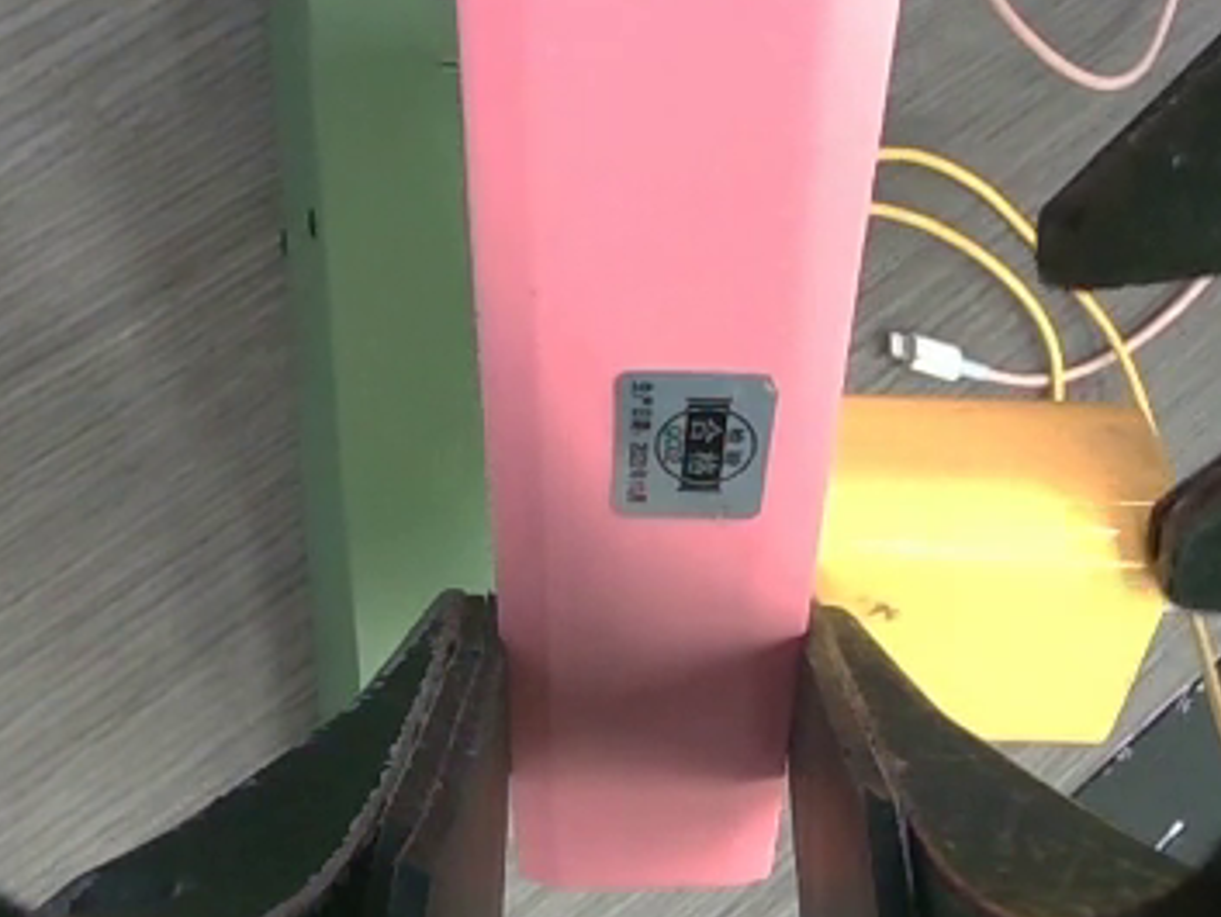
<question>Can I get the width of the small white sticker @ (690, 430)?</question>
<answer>Approximately 0.5 inches.</answer>
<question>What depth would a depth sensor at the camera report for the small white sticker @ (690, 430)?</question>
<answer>It's about 4.4 inches away.</answer>
